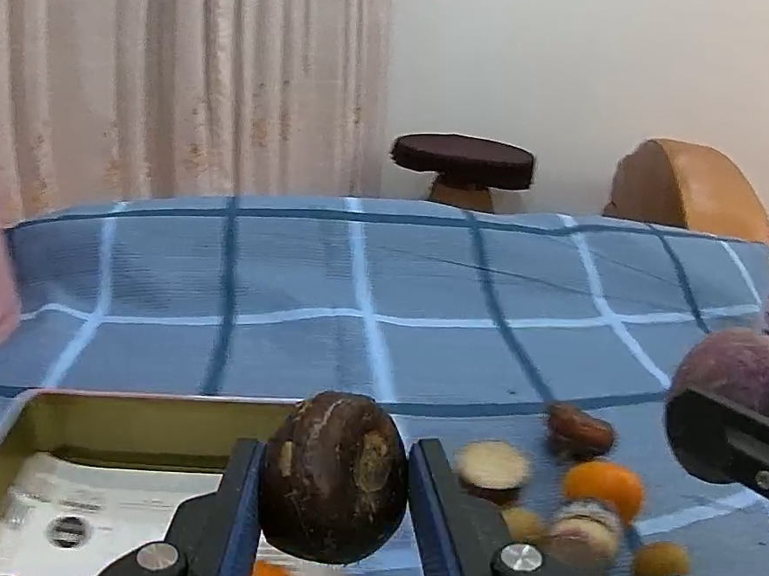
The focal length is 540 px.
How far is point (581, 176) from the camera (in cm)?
237.4
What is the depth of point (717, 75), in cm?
188.7
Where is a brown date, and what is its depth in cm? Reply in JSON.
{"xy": [579, 429], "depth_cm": 25.6}
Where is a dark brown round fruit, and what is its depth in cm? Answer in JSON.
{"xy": [334, 489], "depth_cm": 10.0}
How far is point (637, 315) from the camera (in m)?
0.414
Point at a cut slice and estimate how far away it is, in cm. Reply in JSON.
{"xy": [492, 468], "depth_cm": 22.6}
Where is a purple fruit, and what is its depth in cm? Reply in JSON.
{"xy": [739, 384], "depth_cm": 11.7}
